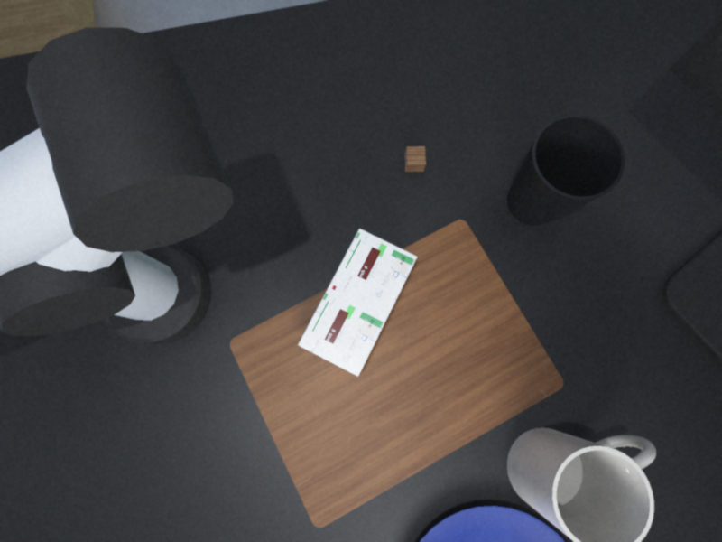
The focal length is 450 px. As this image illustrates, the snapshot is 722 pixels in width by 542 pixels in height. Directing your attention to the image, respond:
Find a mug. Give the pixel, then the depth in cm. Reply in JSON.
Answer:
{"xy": [586, 484], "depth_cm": 44.0}

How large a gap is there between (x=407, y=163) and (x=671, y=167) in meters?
0.305

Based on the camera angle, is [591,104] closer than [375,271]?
No

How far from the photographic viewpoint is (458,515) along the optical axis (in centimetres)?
42.6

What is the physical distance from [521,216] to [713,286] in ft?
0.704

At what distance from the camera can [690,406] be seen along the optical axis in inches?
18.40

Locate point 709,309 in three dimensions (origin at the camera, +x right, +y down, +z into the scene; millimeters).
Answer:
(367, 40, 478)

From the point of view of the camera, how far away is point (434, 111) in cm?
53.9

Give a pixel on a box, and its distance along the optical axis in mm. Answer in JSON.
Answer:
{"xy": [357, 302], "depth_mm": 418}

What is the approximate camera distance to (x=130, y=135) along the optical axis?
210 mm

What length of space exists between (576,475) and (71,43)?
0.524 metres

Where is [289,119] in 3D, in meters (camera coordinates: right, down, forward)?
(-0.085, -0.179, 0.538)

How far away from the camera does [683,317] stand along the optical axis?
478 millimetres

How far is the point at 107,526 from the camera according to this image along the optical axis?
1.465 ft

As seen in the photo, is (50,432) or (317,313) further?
(50,432)

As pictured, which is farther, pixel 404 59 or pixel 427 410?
pixel 404 59

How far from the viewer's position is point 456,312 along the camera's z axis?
1.599 ft

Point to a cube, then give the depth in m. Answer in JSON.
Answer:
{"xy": [415, 159], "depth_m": 0.504}

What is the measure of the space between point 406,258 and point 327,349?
11.1cm

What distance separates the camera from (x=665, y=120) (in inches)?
21.06
